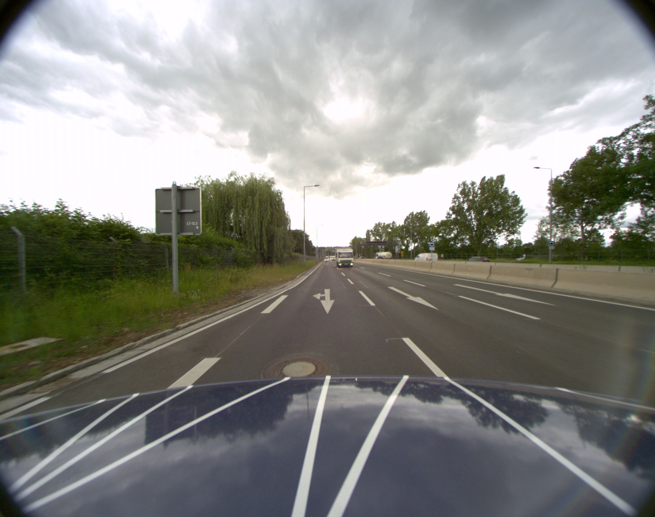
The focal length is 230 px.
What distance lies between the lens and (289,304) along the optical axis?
8309 millimetres

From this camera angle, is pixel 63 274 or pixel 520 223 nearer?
pixel 63 274

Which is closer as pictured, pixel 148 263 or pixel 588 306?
pixel 588 306

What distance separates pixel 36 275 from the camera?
21.9ft

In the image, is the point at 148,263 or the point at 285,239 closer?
the point at 148,263

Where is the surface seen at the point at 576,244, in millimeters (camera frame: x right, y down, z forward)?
(37156, -2531, 34459)

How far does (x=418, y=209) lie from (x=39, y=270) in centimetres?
8065

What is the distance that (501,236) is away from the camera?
160 ft

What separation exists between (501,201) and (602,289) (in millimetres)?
46003

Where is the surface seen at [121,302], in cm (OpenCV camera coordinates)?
(-587, 118, 652)

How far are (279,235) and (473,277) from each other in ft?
58.0

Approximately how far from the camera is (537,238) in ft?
127

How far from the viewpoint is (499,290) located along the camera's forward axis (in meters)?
9.64

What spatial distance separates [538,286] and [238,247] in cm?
2087

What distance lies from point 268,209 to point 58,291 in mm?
18198

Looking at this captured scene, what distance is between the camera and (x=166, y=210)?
8.59 meters

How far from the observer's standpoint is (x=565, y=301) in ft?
23.4

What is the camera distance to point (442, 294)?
9.13 m

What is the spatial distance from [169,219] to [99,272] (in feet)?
9.24

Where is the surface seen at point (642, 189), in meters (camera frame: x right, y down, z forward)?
(21.87, -4.96, 16.01)

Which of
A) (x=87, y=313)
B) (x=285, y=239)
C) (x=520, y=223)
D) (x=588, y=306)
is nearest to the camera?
(x=87, y=313)

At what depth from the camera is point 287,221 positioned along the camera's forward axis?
27.0 metres

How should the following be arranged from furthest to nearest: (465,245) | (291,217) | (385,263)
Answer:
1. (465,245)
2. (385,263)
3. (291,217)
